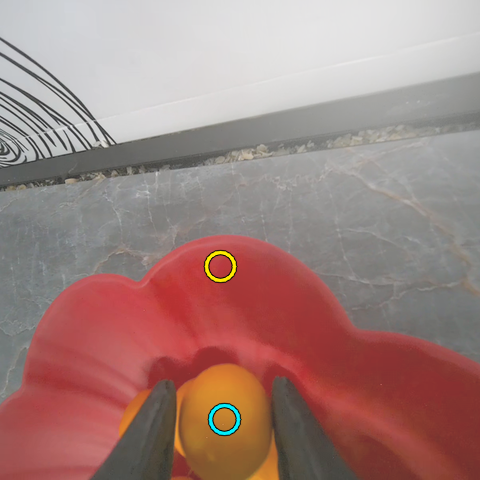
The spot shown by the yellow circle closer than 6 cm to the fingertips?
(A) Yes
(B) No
A
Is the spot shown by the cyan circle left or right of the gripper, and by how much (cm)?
0.2 cm right
